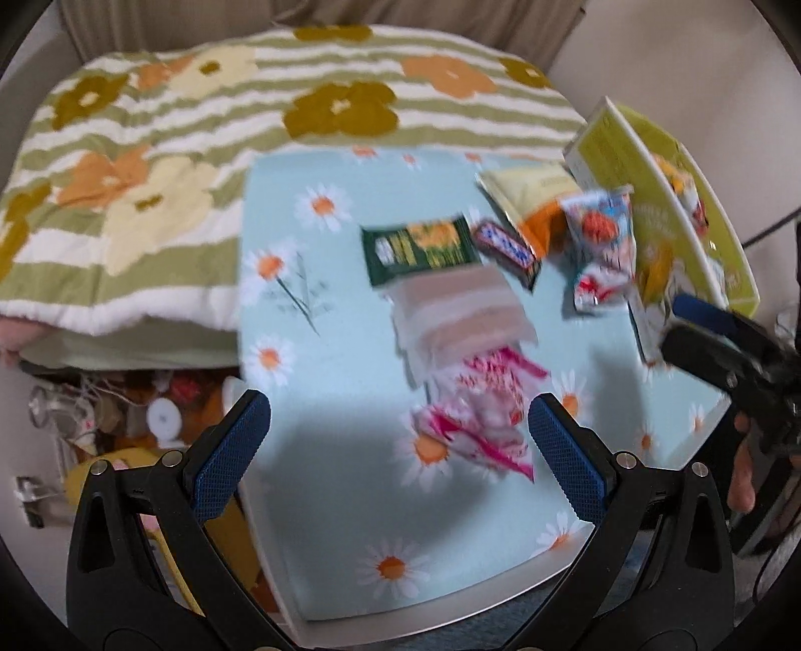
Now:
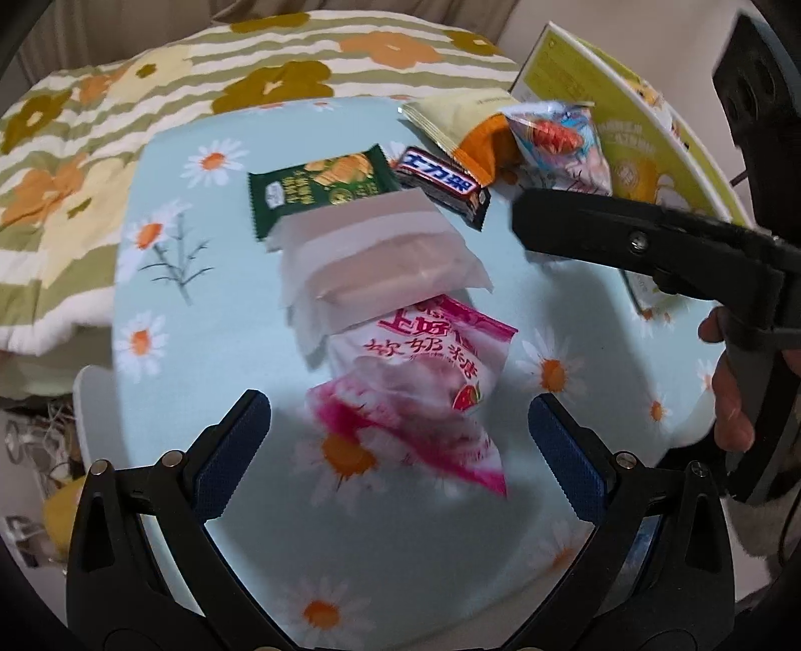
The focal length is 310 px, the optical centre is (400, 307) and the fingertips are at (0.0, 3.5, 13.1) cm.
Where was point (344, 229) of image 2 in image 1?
[446, 297]
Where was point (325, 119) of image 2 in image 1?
[416, 179]
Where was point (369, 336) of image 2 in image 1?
[458, 371]
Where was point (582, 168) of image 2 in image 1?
[614, 255]
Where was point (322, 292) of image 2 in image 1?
[434, 344]
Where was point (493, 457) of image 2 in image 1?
[528, 455]
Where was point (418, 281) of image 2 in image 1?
[492, 338]
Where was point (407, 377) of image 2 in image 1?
[484, 402]
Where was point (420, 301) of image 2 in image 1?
[490, 349]
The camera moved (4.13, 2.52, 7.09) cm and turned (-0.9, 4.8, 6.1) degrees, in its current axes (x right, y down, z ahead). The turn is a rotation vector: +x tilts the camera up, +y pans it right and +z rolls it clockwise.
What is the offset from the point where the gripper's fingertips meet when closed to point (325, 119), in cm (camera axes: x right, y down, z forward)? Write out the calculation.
Same point in image 1: (416, 179)
Lens distortion: too large to triangulate
Depth ≈ 22.4 cm
Right of the camera ≈ -6.4 cm
Down from the camera ≈ -16.0 cm
From the fingertips = (right, down, depth) − fingertips = (-6.4, -16.0, 22.4) − (0.0, 3.5, 13.1) = (-6.4, -19.5, 9.3) cm
Between the fingers? no
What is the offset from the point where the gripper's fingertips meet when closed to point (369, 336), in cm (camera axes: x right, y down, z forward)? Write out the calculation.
Same point in image 1: (458, 371)
Lens distortion: small
Corrected for the turn = (458, 371) rotated by (0.9, -4.8, -6.1) degrees = (437, 360)
Disparity in x = 437 − 369 = 68 px
Pixels from centre = 437 − 400 = 37 px
Depth = (focal length × move right − pixels from centre × move ahead) / disparity = (310 × 4.13 − 37 × 7.09) / 68 = (1280.3 − 262.33) / 68 = 1017.97 / 68 = 15.0 cm
Right of the camera = (x − centre x) × depth / focal length = (369 − 400) × 15.0 / 310 = -1.5 cm
Down from the camera = (y − centre y) × depth / focal length = (336 − 307) × 15.0 / 310 = 1.4 cm
From the fingertips = (right, down, depth) − fingertips = (-1.5, 1.4, 15.0) − (0.0, 3.5, 13.1) = (-1.5, -2.1, 1.9) cm
Between the fingers? no
